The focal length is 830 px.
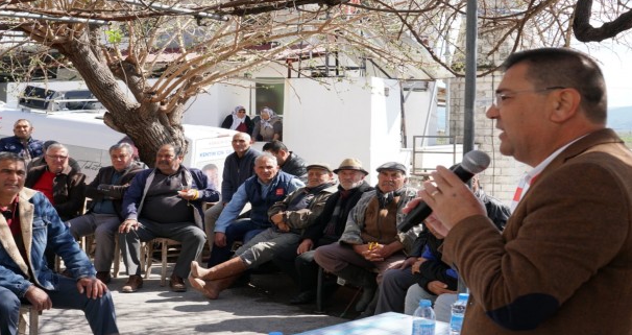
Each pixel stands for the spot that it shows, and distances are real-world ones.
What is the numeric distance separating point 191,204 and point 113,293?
1.28 meters

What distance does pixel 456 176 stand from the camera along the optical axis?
6.91 ft

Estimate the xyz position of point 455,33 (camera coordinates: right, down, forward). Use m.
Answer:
(2.10, -2.02, 12.55)

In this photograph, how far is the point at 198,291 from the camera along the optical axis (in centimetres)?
890

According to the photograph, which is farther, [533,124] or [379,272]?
[379,272]

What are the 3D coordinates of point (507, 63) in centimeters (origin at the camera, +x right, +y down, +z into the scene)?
(50, -27, 218)

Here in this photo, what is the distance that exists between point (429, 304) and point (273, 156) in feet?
17.4

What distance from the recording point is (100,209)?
9678 mm

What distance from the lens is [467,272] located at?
197cm

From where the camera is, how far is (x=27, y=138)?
1156 centimetres

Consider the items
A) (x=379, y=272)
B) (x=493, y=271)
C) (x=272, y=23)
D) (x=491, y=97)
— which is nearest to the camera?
(x=493, y=271)

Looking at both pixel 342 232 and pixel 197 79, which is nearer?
pixel 342 232

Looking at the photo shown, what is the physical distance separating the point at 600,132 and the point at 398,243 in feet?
17.5

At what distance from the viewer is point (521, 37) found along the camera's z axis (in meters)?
6.50

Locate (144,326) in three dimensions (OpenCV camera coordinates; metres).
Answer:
(-1.53, 1.41, 7.40)

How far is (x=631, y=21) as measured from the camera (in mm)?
4456

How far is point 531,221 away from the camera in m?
1.89

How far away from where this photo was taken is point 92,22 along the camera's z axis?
670 centimetres

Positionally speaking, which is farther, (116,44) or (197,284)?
(116,44)

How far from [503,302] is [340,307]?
6.50 meters

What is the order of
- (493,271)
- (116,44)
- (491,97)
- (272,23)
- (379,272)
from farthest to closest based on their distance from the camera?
(491,97) → (116,44) → (272,23) → (379,272) → (493,271)

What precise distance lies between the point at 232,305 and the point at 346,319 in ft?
4.12

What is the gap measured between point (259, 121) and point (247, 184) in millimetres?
8762
